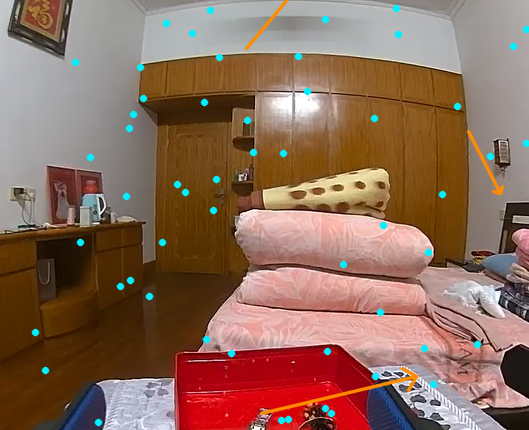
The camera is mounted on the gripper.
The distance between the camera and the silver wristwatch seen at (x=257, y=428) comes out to 0.36 metres.
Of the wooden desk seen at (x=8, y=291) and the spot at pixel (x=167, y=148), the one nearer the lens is the wooden desk seen at (x=8, y=291).
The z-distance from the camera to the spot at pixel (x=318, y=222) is 1.10 metres.
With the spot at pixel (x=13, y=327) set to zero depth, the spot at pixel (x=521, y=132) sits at 0.98 metres.
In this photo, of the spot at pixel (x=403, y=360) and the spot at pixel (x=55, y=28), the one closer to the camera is the spot at pixel (x=403, y=360).
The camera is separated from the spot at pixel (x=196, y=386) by 0.45 metres.
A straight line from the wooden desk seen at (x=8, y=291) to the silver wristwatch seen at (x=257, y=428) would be 1.58 metres long.
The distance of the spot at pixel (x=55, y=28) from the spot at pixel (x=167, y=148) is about 2.19 metres.
